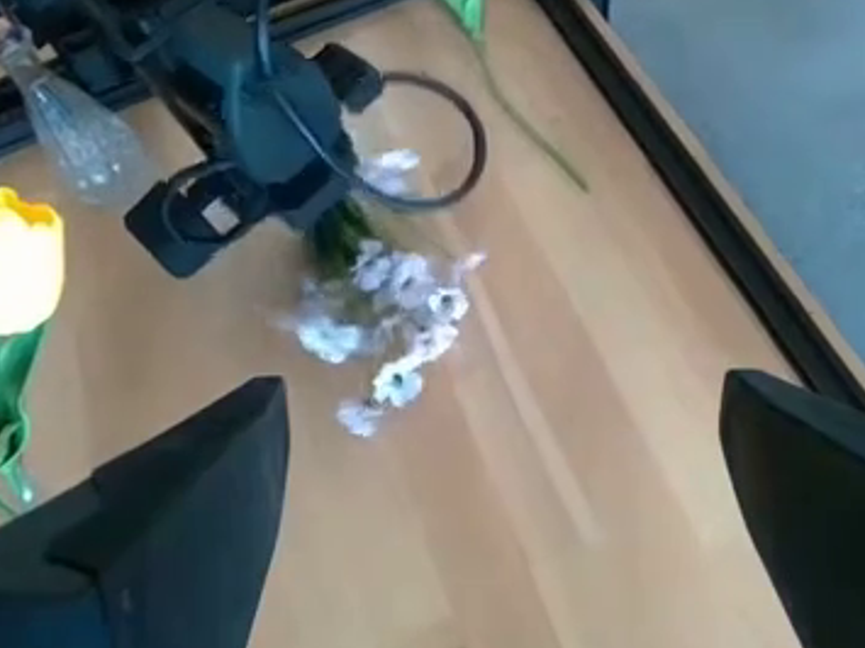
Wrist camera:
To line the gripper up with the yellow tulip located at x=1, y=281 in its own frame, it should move 136 millimetres to the left and 28 millimetres down.
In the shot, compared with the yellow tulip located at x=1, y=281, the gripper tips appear lower.
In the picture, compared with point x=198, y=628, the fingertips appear higher.
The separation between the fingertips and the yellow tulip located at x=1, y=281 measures 187 millimetres.
